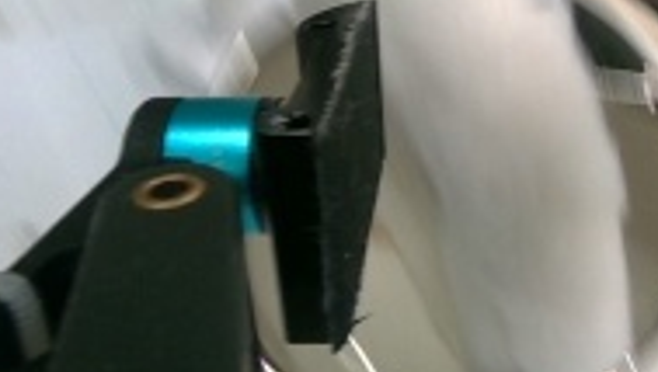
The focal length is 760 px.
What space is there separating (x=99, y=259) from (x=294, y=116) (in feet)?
0.09

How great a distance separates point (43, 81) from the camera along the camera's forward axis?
31.6 centimetres

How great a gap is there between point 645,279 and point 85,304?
0.12 meters

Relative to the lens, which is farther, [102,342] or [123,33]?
[123,33]

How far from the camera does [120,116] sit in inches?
12.03

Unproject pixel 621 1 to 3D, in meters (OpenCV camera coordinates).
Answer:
(0.164, -0.104, 0.399)

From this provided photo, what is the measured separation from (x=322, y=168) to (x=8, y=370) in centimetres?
3.4

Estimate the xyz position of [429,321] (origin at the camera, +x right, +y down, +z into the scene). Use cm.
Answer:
(2.1, 2.7, 15.6)

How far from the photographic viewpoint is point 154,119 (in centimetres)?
9.3

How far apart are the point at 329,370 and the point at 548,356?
0.05 meters

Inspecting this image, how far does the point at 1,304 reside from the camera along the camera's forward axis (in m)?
0.07

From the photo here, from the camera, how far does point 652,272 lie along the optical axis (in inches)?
5.90

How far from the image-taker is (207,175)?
8.0cm

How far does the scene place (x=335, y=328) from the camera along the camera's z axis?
0.09 m

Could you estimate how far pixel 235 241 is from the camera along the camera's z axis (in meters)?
0.07

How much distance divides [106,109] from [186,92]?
0.03 metres

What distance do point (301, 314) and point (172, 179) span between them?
24 millimetres

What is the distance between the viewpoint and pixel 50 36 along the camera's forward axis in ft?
1.09

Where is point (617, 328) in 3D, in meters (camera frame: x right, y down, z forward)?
(0.056, 0.028, 0.142)
